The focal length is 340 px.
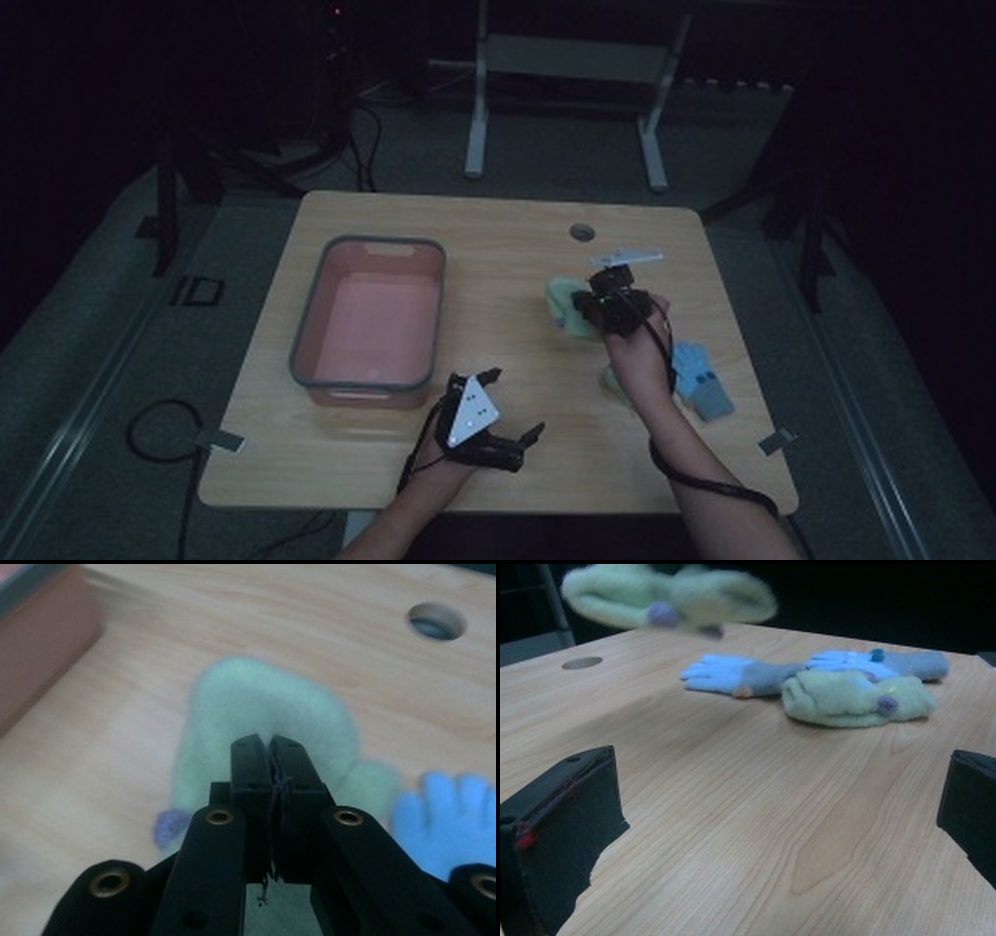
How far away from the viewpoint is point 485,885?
0.188 feet

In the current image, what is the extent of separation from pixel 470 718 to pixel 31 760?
325mm

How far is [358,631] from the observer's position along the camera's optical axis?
0.987ft

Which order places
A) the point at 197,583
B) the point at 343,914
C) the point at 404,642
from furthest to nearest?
the point at 197,583 > the point at 404,642 > the point at 343,914

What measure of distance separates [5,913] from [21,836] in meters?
0.045

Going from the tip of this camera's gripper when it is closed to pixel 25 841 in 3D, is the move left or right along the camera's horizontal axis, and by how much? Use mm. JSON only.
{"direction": "left", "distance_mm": 145}

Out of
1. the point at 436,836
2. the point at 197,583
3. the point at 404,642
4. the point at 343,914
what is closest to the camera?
the point at 343,914

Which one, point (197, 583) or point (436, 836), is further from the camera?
point (197, 583)

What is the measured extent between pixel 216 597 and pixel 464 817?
27.0cm

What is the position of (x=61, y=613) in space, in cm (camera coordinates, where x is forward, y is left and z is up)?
(24.2, 13.9, 10.2)

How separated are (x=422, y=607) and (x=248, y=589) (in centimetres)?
16.2

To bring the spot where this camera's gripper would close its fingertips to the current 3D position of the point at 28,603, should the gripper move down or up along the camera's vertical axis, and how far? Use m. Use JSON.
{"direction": "up", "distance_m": 0.106}

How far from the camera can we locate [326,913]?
0.229ft

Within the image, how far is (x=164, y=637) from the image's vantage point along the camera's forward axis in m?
0.292

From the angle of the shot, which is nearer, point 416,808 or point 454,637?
point 416,808

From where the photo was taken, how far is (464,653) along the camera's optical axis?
0.957 feet

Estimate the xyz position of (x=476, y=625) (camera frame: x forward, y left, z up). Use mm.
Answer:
(308, -202, 111)

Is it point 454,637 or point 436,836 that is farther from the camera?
point 454,637

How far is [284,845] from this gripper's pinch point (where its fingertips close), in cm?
3.6

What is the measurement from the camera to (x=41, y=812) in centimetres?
21.6

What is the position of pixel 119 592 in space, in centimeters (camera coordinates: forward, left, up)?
(31.9, 12.4, 15.3)

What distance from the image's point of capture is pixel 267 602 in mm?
317

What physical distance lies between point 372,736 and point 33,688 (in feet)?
0.850

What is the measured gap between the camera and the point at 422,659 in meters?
0.287

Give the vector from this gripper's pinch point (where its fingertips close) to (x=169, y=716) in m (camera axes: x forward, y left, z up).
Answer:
(0.141, 0.062, 0.034)

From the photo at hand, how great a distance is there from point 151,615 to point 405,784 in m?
0.255

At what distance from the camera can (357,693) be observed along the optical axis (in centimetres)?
26.8
